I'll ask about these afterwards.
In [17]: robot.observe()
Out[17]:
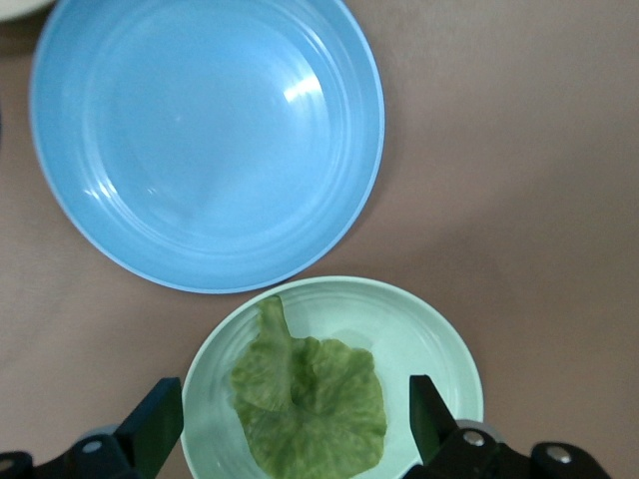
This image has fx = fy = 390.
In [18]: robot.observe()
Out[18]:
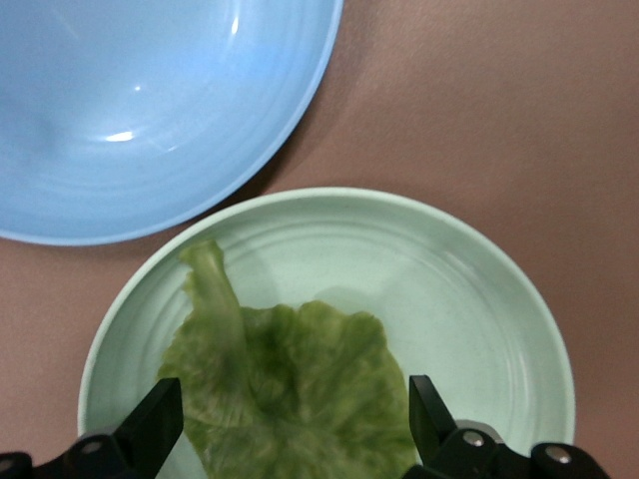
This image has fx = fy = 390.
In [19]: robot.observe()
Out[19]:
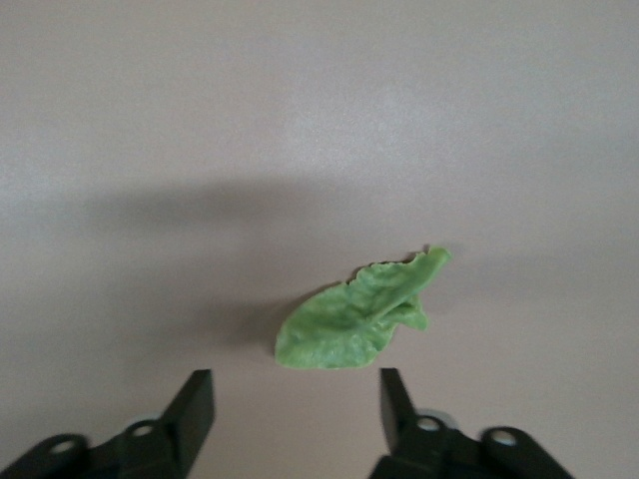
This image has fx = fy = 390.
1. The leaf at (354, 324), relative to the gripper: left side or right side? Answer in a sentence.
Aligning the TCP with the leaf at (354, 324) requires a shift to the right.
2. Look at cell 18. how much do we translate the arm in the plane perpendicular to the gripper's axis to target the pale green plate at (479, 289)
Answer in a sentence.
Aiming the tool tip at the pale green plate at (479, 289) without moving forward requires 0.076 metres right and 0.040 metres up.
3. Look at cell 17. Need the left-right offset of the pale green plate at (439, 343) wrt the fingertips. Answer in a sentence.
The side-to-side move that centers the gripper on the pale green plate at (439, 343) is 0.089 metres right.
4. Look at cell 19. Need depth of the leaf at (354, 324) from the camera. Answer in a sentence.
From where the picture was taken, the leaf at (354, 324) is about 0.285 metres away.
